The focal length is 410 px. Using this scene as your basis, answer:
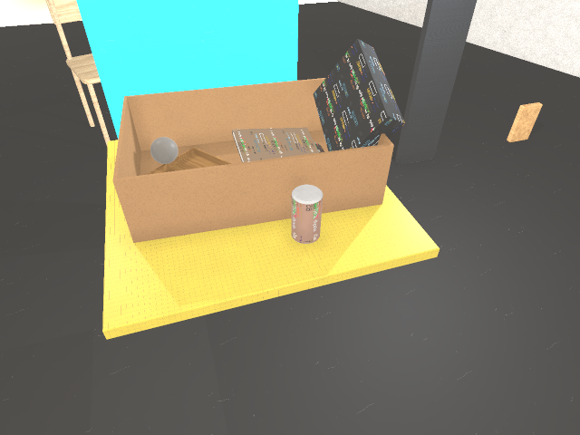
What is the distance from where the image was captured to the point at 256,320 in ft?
5.38

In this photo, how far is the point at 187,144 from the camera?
123.3 cm

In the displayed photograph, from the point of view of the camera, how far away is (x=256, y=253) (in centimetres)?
90.1

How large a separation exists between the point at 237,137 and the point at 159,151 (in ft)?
0.75

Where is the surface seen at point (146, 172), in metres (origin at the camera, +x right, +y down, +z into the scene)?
(-0.393, -0.123, 1.127)

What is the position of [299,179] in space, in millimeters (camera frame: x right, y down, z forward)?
(21, -84, 922)

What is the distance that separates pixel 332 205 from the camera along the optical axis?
995 millimetres

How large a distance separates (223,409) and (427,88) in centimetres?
183.2

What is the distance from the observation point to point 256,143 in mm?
1004

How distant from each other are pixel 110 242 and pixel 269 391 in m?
0.81

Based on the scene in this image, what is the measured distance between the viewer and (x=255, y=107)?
1.21m

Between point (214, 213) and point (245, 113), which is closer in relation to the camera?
point (214, 213)

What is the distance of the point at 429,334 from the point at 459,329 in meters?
0.13

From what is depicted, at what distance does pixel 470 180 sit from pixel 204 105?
176.8 cm

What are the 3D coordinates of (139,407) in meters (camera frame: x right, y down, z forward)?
(-0.504, 0.634, 1.376)

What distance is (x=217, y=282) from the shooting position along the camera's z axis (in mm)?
838

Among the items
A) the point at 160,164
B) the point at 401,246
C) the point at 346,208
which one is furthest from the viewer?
the point at 160,164

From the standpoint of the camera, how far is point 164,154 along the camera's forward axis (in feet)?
3.53

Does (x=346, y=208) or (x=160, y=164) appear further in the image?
(x=160, y=164)

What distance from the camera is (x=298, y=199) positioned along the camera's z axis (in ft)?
2.79

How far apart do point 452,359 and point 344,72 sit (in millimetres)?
1102

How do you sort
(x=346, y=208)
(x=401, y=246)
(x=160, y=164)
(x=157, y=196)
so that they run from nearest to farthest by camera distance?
(x=157, y=196) < (x=401, y=246) < (x=346, y=208) < (x=160, y=164)
